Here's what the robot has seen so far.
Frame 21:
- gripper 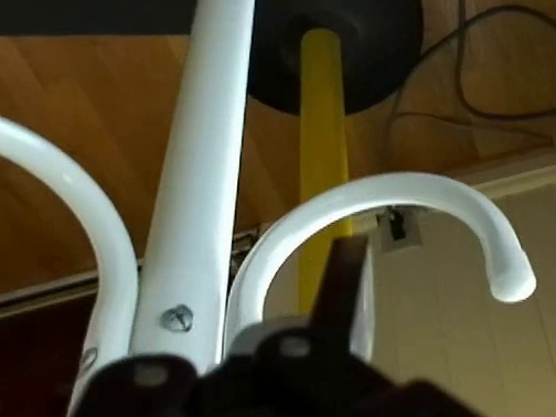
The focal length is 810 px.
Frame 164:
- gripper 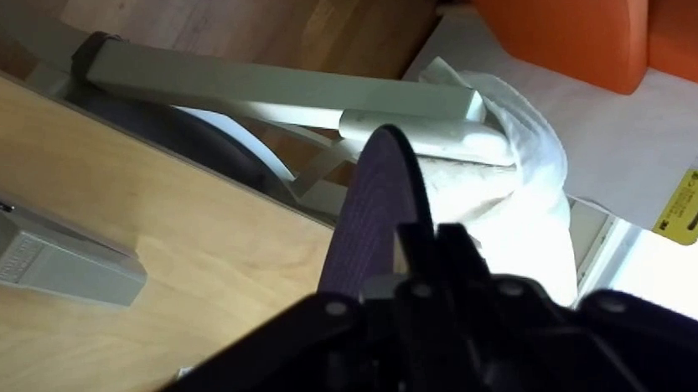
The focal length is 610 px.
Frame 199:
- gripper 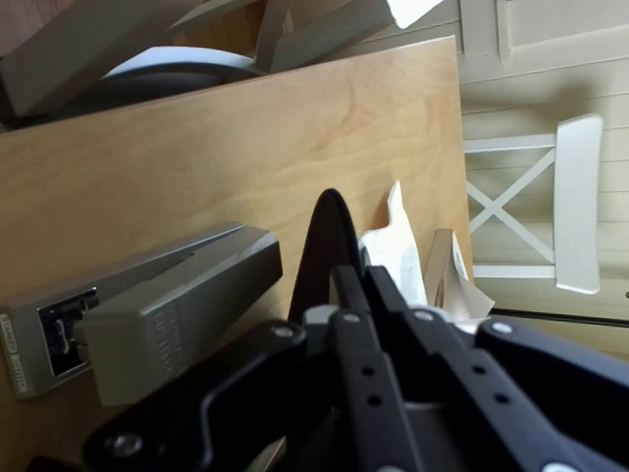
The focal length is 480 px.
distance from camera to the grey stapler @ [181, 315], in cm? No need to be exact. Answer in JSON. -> {"value_cm": 18}
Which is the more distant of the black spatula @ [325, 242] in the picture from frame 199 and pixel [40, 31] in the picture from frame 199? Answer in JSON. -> {"value": "pixel [40, 31] in the picture from frame 199"}
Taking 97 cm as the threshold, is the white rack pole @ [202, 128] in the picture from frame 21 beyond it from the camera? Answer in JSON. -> {"value": false}
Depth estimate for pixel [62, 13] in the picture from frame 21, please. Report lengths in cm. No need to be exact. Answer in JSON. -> {"value_cm": 145}
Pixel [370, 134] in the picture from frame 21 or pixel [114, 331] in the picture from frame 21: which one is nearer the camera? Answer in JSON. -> {"value": "pixel [114, 331] in the picture from frame 21"}
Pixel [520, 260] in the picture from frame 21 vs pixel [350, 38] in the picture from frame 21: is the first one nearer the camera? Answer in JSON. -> {"value": true}
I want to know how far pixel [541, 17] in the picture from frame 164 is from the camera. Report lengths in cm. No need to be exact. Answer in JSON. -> {"value_cm": 132}
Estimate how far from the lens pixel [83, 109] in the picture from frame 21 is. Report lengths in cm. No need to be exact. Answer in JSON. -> {"value_cm": 158}
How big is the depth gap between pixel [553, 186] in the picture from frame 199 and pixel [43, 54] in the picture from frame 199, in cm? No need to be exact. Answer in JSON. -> {"value_cm": 86}
